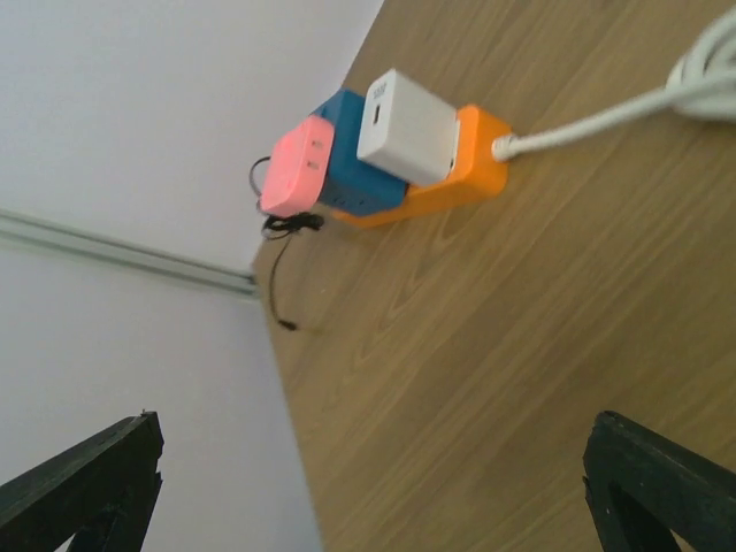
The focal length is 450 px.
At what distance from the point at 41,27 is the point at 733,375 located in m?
0.560

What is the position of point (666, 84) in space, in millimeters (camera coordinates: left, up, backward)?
(-126, 82, -187)

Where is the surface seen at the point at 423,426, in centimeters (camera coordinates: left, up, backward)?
(-3.5, -8.9, -27.7)

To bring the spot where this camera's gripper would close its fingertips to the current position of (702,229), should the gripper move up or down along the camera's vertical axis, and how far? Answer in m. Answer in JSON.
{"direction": "up", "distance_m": 0.055}

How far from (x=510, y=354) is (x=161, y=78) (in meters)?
0.444

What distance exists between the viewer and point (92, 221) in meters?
0.534

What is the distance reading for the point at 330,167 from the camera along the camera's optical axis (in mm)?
266

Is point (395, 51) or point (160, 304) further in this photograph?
point (160, 304)

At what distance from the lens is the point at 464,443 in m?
0.250

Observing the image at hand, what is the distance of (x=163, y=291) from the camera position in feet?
1.858

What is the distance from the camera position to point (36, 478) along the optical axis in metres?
0.068

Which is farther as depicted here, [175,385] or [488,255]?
[175,385]

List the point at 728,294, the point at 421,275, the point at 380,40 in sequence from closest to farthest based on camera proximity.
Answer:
the point at 728,294, the point at 421,275, the point at 380,40

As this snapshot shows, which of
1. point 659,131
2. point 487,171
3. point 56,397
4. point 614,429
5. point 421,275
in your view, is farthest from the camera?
point 56,397

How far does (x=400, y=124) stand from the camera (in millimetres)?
248

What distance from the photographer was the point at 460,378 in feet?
0.861

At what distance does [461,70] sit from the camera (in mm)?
327

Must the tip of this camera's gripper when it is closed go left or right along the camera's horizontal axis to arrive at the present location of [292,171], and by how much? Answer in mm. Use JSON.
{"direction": "left", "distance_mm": 44}

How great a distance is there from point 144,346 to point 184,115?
256 mm

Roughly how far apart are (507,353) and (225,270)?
1.588ft

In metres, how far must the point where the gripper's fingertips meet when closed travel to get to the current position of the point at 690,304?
0.153

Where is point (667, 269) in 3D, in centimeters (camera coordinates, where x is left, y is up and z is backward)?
(-12.5, 0.5, -18.6)

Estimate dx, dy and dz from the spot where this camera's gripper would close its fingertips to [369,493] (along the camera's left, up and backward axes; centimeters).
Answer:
(-0.2, -10.9, -20.7)

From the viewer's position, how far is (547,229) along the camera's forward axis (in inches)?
9.34

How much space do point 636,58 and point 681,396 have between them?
0.161 metres

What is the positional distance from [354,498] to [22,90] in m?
0.481

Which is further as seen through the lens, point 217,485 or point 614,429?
point 217,485
